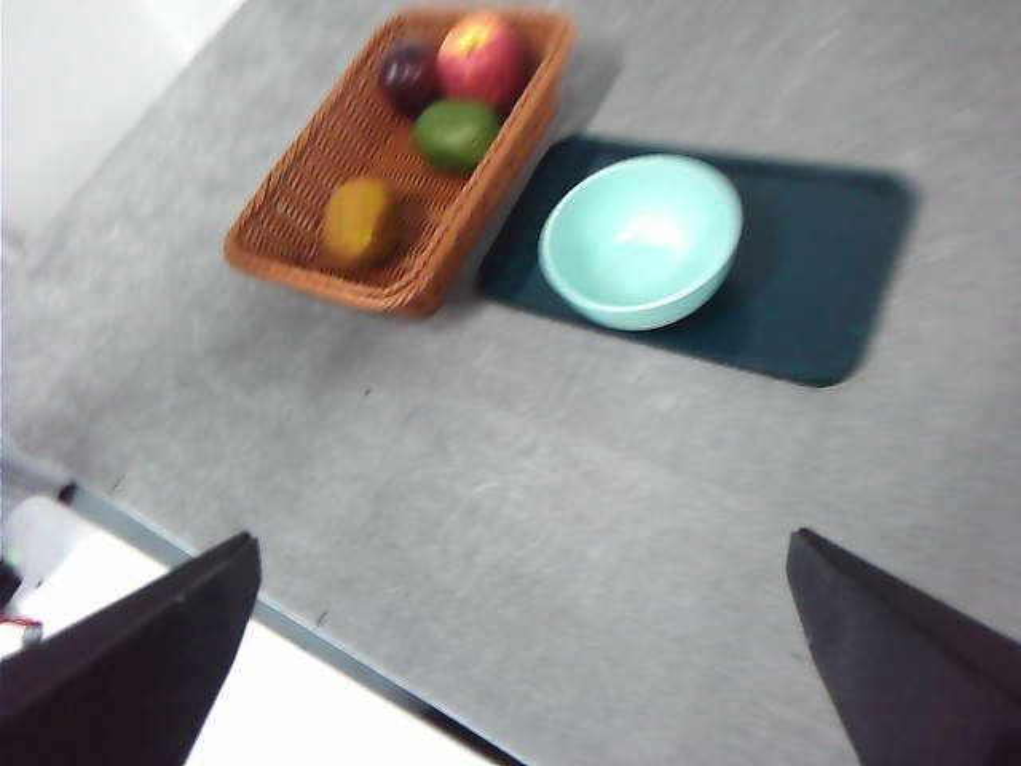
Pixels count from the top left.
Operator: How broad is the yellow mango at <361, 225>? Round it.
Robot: 6 cm.
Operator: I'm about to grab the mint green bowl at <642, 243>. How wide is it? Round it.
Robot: 12 cm.
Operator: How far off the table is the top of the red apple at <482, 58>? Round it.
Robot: 8 cm.
